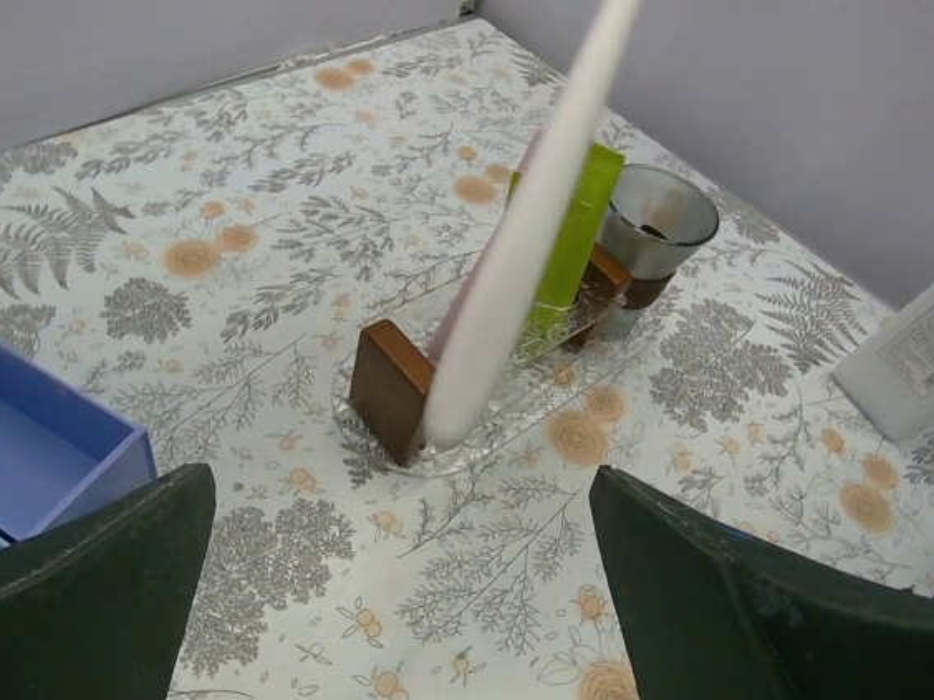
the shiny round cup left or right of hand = right
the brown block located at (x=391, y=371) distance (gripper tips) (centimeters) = 21.9
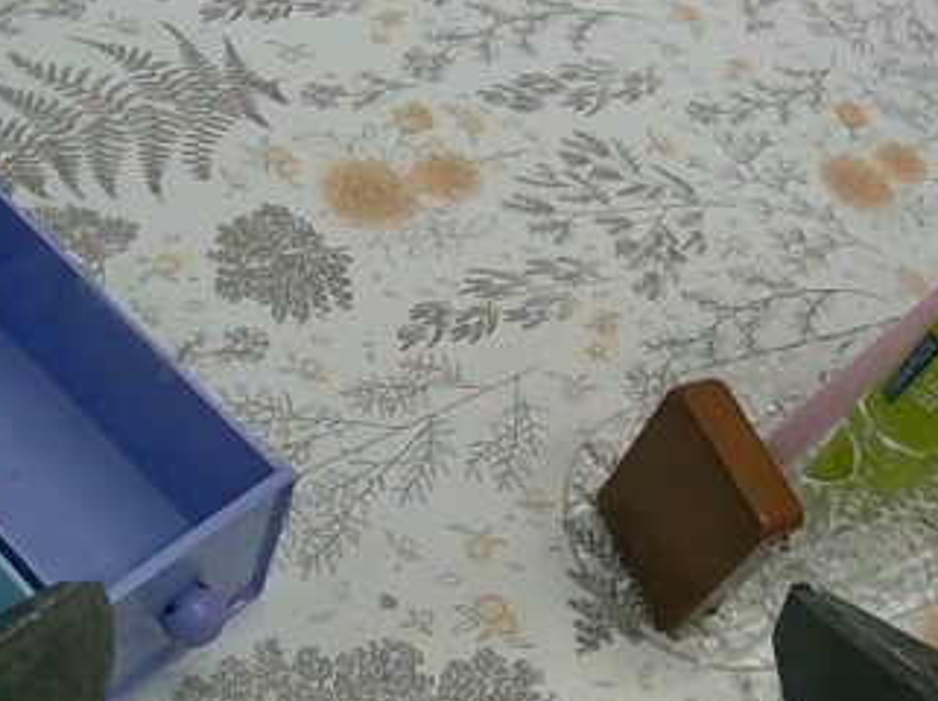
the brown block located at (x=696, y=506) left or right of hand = right
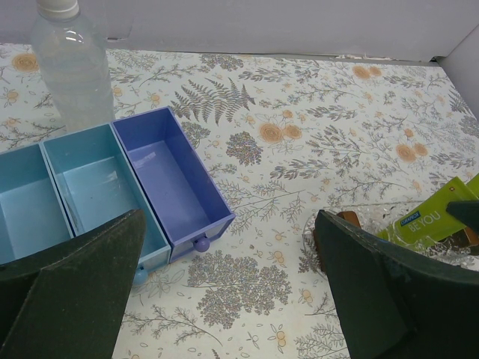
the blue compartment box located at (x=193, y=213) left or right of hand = left
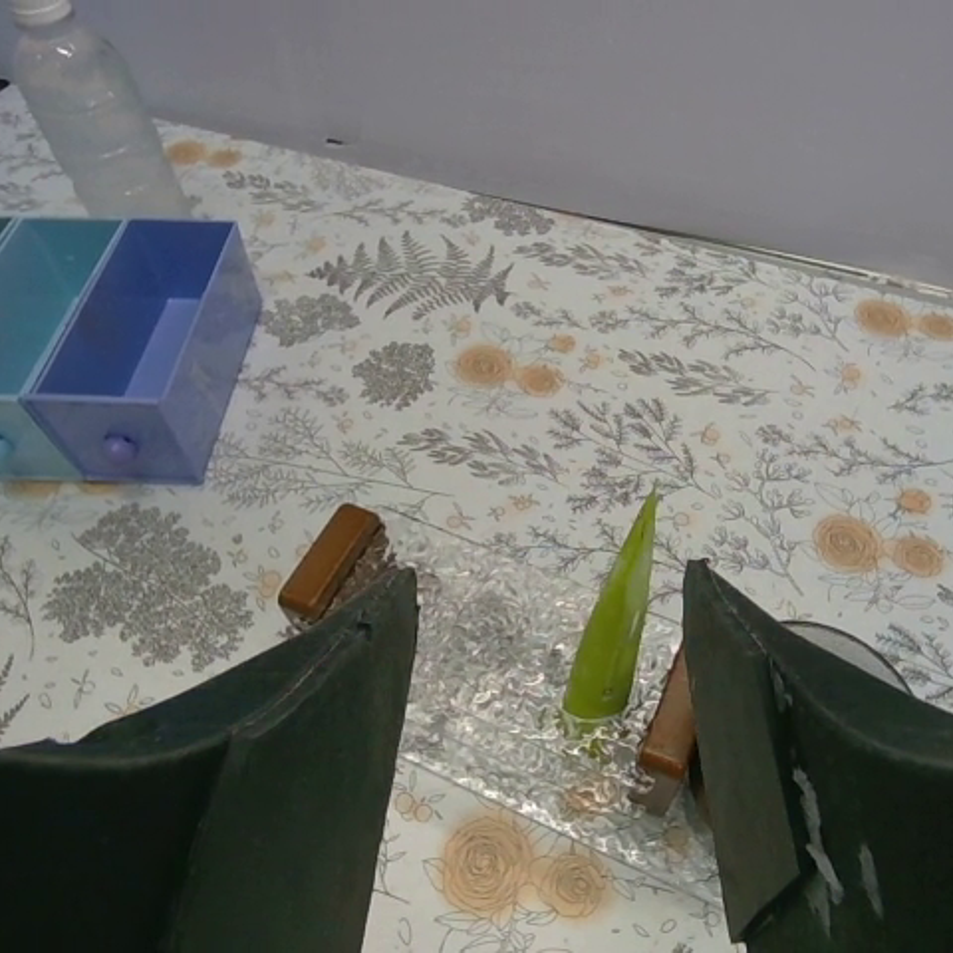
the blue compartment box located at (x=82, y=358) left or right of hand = left
